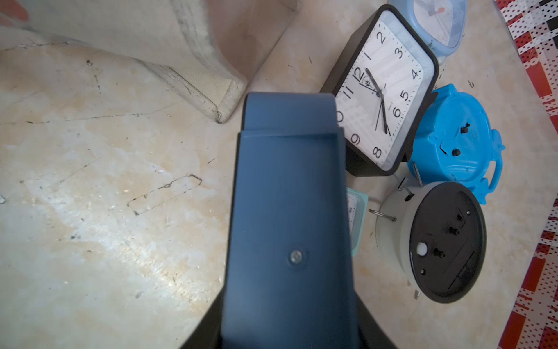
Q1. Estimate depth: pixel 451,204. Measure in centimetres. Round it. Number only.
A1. 21

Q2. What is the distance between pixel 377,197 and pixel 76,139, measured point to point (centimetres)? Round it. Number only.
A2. 29

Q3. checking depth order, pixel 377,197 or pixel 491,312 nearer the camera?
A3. pixel 377,197

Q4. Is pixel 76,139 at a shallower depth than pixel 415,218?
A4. yes

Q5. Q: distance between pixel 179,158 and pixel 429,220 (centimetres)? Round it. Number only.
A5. 25

